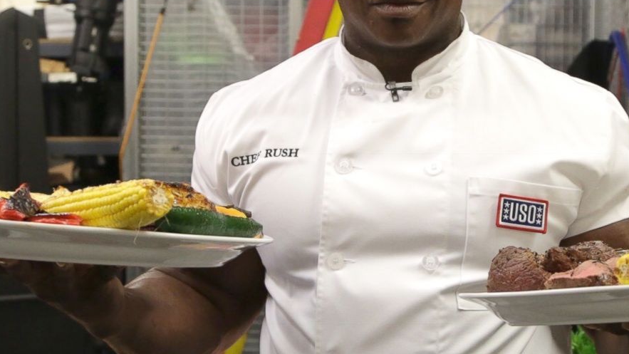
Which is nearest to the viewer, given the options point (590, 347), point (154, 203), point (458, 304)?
point (154, 203)

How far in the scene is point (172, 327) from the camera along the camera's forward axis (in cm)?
151

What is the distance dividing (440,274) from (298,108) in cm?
41

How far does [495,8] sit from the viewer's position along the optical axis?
3.85m

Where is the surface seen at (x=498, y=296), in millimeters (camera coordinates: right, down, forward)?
(199, 129, 993)

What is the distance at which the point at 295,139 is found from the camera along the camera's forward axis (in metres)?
1.62

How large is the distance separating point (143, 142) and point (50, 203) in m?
2.77

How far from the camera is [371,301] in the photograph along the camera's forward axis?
150cm

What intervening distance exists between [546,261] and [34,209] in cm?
62

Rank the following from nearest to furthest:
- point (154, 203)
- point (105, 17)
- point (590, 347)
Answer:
point (154, 203) < point (590, 347) < point (105, 17)

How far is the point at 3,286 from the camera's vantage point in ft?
15.3

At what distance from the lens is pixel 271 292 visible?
64.5 inches

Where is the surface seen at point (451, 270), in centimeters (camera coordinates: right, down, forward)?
(22, 15, 149)

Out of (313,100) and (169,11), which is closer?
(313,100)

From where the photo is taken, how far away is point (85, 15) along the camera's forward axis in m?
4.74

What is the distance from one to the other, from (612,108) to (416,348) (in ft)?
1.79

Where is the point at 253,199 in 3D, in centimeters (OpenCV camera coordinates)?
(-10, 4, 159)

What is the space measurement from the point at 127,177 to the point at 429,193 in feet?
8.36

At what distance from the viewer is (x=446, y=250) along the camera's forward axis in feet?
4.90

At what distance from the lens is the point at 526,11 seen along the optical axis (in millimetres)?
3846

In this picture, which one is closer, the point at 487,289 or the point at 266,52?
the point at 487,289

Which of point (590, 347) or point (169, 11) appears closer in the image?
point (590, 347)

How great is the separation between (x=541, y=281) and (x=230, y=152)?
710 millimetres
